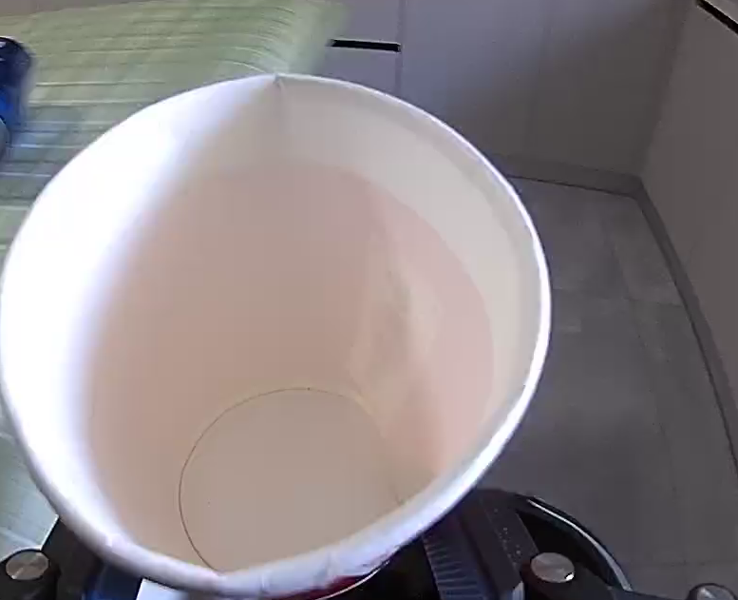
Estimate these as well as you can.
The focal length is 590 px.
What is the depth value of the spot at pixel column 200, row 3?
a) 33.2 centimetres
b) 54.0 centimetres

b) 54.0 centimetres

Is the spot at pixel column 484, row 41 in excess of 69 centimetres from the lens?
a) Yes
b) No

a) Yes

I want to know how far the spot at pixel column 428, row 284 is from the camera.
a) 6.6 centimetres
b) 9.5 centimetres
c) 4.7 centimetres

b) 9.5 centimetres

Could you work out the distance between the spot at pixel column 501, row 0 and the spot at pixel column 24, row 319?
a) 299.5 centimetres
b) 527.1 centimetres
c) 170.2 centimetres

c) 170.2 centimetres

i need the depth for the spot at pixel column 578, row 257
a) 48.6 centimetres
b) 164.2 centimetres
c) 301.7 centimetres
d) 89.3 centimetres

b) 164.2 centimetres

